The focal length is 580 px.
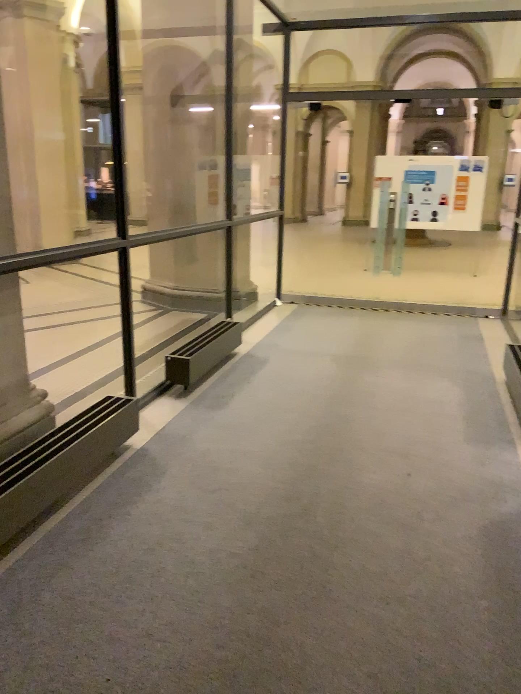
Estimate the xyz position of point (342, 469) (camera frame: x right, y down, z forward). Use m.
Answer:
(0.45, 0.71, 3.16)

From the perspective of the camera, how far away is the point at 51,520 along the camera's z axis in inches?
103

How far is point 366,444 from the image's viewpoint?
3.45 m

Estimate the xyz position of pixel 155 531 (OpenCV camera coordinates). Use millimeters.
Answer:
(-469, 861, 2578)

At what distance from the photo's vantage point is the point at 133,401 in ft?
11.2

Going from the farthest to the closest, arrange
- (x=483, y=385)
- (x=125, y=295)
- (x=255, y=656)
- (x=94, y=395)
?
(x=483, y=385)
(x=94, y=395)
(x=125, y=295)
(x=255, y=656)

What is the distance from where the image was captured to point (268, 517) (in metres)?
2.70

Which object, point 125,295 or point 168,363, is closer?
point 125,295

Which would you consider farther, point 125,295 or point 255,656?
point 125,295

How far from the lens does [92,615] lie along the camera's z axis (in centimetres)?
207

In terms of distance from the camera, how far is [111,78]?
3.31m

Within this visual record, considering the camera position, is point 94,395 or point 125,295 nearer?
point 125,295

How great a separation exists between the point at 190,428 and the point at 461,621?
2.00m

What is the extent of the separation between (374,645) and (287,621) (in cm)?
31

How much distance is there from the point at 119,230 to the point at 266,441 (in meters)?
1.55

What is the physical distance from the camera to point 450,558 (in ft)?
7.93

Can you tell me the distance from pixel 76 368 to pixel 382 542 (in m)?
3.04

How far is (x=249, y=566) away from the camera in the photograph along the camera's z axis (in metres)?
2.35

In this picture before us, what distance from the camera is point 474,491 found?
2.94 meters

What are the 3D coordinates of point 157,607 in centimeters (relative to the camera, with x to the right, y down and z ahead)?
(-38, 99, 212)

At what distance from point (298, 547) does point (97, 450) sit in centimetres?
122

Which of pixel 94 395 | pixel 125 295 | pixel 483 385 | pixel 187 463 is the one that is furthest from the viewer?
pixel 483 385

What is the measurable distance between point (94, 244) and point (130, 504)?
1.48 m
